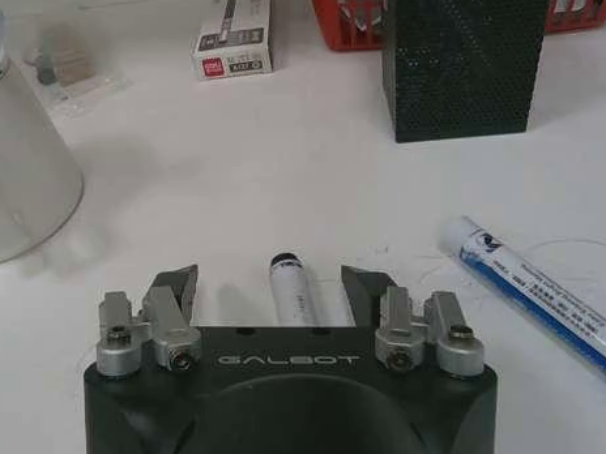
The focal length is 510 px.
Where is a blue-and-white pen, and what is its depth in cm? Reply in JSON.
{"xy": [559, 308], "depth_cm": 18.7}
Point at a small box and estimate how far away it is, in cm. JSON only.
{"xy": [235, 45], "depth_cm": 37.9}
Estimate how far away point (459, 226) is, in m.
0.228
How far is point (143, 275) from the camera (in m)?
0.254
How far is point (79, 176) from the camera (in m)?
0.311
